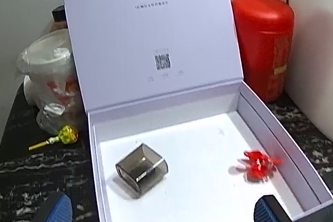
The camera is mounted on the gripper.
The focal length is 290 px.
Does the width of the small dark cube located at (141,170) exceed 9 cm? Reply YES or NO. NO
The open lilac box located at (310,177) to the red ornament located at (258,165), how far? About 6.8 cm, straight-line.
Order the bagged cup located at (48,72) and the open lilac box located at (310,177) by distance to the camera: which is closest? The open lilac box is closer to the camera.
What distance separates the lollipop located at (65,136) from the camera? 40.6 cm from the camera.
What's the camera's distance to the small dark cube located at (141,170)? Close to 32.8 cm.
